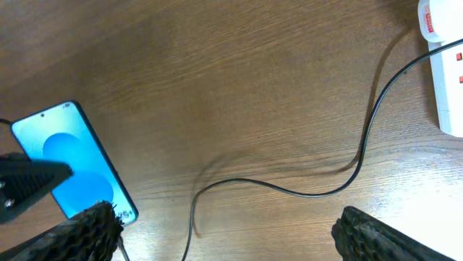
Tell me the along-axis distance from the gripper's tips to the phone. 6.3 inches
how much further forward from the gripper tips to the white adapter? 6.1 inches
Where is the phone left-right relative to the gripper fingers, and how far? 7.7 inches to the left
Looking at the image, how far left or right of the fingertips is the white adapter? 7.1 inches to the right
